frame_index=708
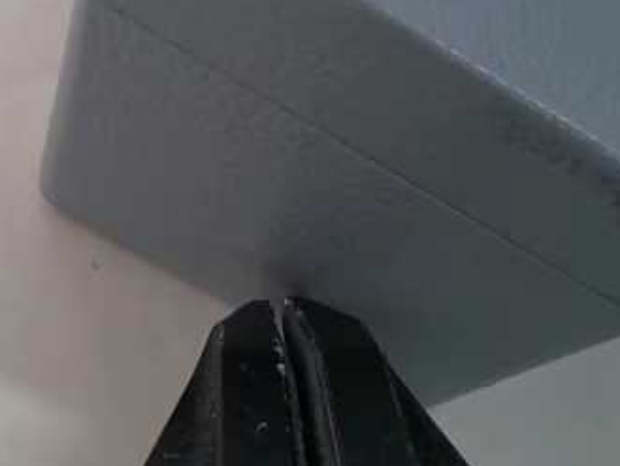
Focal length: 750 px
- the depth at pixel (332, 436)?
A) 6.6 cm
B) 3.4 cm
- A
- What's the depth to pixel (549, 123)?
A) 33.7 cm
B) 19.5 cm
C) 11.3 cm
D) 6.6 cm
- D
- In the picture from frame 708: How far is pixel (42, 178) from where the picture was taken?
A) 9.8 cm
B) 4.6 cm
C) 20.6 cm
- A
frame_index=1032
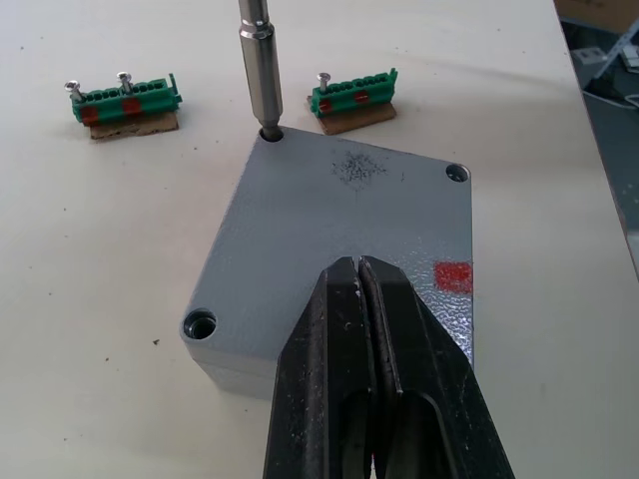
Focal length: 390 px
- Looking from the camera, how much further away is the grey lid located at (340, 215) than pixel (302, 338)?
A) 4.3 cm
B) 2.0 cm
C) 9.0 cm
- A
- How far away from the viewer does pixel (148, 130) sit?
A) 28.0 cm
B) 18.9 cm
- B
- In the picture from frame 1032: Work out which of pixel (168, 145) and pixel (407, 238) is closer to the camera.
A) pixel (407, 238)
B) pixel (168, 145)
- A
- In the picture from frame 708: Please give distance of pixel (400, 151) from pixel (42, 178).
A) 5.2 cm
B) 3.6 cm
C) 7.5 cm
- A
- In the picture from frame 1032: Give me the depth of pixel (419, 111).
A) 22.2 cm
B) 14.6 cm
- A
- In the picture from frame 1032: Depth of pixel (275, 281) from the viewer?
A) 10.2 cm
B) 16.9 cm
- A
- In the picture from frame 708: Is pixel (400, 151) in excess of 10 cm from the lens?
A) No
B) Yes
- A
